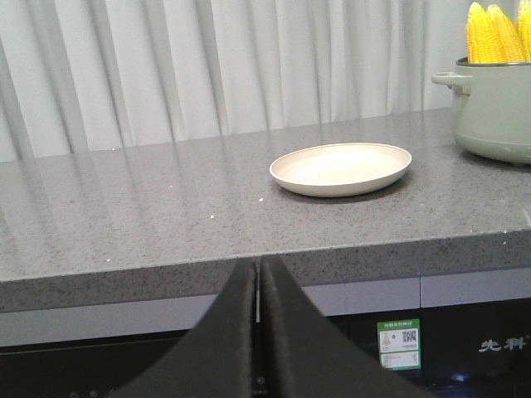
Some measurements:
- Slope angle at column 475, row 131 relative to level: 90 deg
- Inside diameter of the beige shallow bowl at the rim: 7 in
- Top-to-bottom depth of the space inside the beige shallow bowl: 1 in
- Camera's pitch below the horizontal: 21 deg
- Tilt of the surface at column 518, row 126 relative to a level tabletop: 87 deg
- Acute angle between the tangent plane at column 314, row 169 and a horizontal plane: 8 deg
